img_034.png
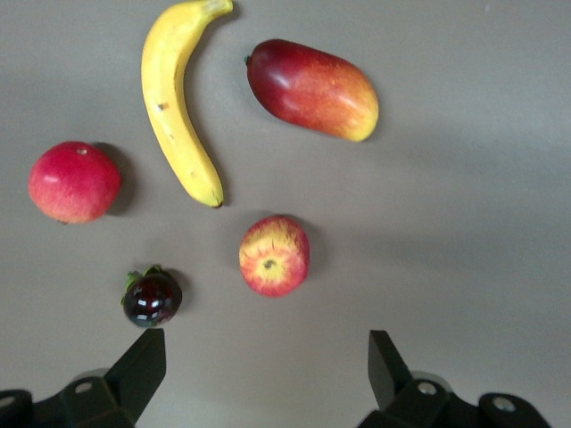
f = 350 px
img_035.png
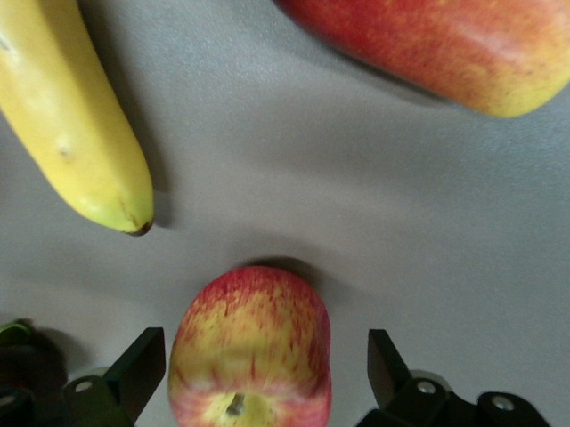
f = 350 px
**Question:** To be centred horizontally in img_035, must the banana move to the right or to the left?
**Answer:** right

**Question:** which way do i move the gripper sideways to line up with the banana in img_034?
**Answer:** left

